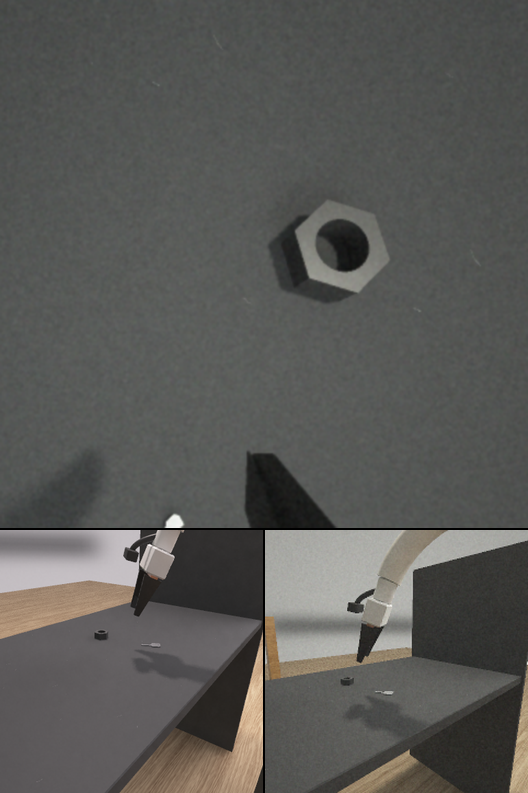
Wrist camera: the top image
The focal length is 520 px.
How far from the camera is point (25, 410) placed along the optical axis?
0.679 ft

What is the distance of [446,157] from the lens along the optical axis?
0.979ft

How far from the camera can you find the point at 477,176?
0.984 ft

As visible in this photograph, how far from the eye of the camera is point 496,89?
1.044ft

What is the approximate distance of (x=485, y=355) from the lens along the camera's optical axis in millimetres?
274

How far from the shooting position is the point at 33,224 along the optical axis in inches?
9.00

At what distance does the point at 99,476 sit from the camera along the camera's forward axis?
8.24 inches

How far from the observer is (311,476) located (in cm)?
23.5

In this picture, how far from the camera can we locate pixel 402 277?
0.896ft

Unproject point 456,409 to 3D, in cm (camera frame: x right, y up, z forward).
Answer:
(8.5, -6.8, 26.2)
